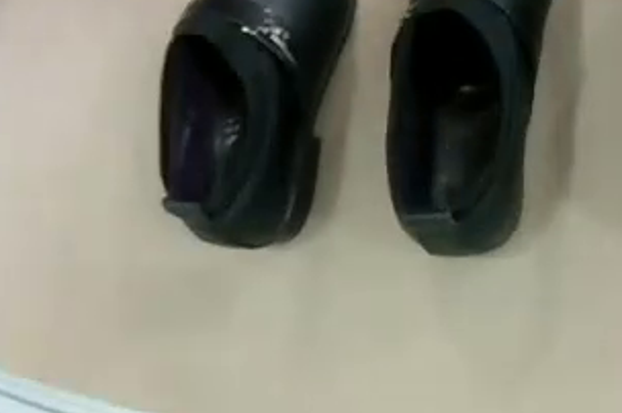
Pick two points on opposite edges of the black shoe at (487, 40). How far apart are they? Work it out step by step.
True size ≈ 7.1 cm
Edges: (402, 26), (538, 49)
Apparent size = √((538 - 402)² + (49 - 26)²) = 138 px
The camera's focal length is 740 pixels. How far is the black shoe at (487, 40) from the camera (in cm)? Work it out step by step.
Depth = focal length × true size / apparent size = 740 × 7.1 / 138 = 38.1 cm
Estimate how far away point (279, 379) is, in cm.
48.6
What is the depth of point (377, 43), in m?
0.470
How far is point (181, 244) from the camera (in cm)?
51.5
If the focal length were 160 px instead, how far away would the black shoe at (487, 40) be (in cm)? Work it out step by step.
Depth = focal length × true size / apparent size = 160 × 7.1 / 138 = 8.2 cm
